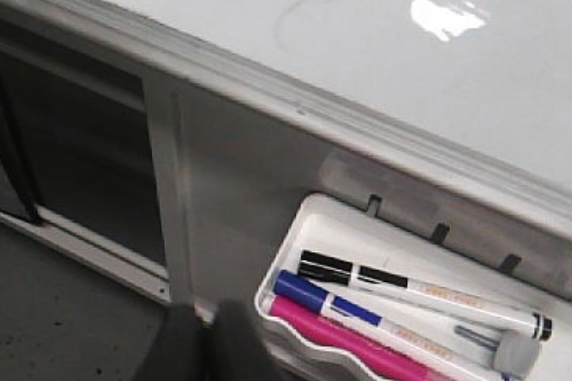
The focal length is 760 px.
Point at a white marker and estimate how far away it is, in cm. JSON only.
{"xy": [317, 267], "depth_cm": 44.8}
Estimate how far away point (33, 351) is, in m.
1.11
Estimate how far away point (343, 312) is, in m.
0.43
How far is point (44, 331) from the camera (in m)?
1.12
